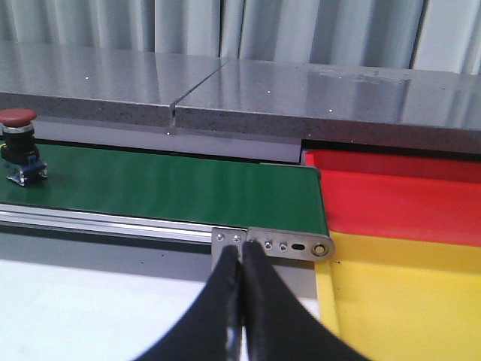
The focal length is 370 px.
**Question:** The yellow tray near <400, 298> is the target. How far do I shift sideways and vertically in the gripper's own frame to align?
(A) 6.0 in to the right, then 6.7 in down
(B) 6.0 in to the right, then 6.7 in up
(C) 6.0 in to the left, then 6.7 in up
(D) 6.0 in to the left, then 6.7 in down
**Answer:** (A)

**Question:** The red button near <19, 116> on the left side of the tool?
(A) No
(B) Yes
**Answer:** (B)

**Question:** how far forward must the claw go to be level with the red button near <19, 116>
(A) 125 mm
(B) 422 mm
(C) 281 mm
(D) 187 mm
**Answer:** (C)

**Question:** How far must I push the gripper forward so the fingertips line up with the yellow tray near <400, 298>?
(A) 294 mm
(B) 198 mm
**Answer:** (B)

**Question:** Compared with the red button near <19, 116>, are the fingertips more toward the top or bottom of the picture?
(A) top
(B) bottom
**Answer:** (B)

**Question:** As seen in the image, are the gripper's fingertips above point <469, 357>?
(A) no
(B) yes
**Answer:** (B)

